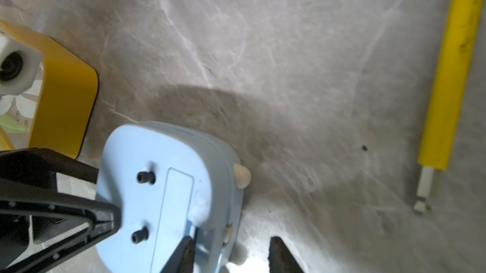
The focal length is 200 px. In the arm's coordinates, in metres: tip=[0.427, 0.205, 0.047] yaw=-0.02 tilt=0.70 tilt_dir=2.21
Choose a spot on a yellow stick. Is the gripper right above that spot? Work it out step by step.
Yellow stick: at (455, 57)
Spot straight below the gripper: (255, 223)
Offset right in the image: about 0.089 m
Offset up in the image: about 0.078 m
Image right, in the arm's axes = (cos(yaw), sin(yaw)) = (cos(-0.02), sin(-0.02)) = (1.000, -0.020)
Image up, in the arm's axes = (-sin(yaw), cos(yaw)) = (0.020, 1.000)
Move = offset right * image right + offset up * image up = 0.089 * (1.000, -0.020) + 0.078 * (0.020, 1.000) = (0.091, 0.076) m
New position = tip + move = (0.427, 0.205) + (0.091, 0.076) = (0.518, 0.281) m
Distance to move = sqrt(0.091^2 + 0.076^2) = 0.119 m
Lined up (within 0.02 m)? 0.119 >= 0.02, so no
